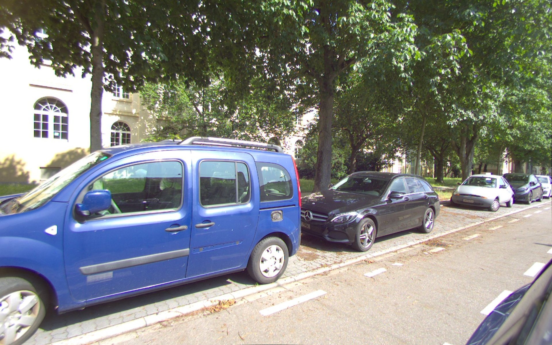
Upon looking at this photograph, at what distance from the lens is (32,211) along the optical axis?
7.76 feet

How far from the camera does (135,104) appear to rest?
2398cm

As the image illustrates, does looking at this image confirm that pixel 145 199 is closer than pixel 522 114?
Yes

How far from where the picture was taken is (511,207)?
12.6 metres

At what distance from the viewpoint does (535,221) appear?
9.22m

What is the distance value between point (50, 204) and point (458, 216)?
11.2 m

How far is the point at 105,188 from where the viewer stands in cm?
261

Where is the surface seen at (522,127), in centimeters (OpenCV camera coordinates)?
(2069, -332, 2363)

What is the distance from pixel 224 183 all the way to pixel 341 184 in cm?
370

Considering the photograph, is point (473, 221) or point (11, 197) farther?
point (473, 221)

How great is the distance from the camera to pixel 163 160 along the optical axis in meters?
3.01

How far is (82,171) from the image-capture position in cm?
262

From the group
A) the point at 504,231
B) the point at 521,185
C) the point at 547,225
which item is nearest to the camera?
the point at 504,231

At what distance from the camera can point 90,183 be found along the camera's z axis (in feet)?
8.67

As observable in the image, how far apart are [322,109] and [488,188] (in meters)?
7.64

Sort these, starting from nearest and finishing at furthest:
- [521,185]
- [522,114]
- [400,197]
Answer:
[400,197]
[521,185]
[522,114]

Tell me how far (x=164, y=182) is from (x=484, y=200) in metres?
12.8

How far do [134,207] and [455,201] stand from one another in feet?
43.0

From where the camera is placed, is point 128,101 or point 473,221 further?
point 128,101

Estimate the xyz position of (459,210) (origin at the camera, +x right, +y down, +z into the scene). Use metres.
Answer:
(7.27, 1.54, 11.08)

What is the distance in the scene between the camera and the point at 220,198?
4.39 m

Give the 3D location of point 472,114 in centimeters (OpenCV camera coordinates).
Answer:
(906, -238, 1292)

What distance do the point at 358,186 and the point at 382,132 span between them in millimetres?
14511
